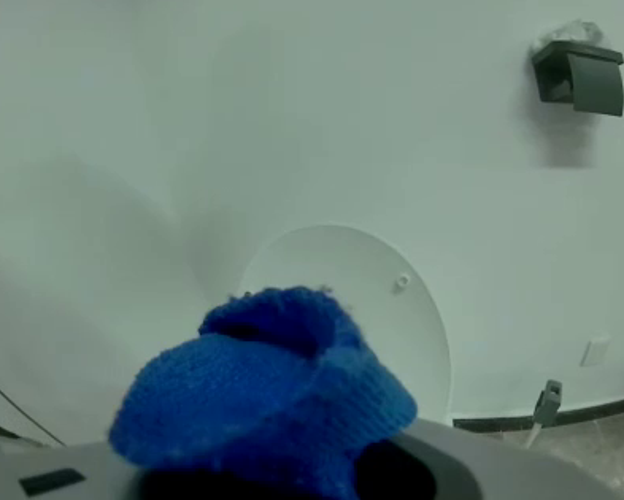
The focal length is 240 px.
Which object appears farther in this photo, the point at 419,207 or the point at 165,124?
the point at 165,124

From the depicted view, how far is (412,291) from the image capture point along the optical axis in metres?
0.290

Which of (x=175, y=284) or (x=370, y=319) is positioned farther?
(x=175, y=284)

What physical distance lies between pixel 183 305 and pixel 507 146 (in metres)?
0.981

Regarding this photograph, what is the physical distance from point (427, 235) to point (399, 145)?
0.687 ft

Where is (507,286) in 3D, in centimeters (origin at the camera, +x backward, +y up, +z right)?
(-47.7, -7.2, 46.8)

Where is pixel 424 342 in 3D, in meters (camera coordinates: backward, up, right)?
(-0.285, -0.119, 0.151)

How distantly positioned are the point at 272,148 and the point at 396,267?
1.507ft

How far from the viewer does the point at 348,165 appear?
546 millimetres

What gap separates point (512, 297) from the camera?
1.567 ft

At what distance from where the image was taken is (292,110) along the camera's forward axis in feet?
1.817

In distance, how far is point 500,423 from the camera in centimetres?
54.9

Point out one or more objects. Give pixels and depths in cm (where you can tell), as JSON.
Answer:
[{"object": "blue cloth", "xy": [267, 389]}, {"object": "black holder", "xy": [578, 75]}, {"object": "lid", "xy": [362, 302], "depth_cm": 32.9}]

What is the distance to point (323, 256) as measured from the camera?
13.25 inches

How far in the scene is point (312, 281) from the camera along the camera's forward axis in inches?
13.87

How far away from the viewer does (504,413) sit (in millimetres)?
544

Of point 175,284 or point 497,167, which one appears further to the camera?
point 175,284

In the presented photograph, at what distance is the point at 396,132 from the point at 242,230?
1.556 feet
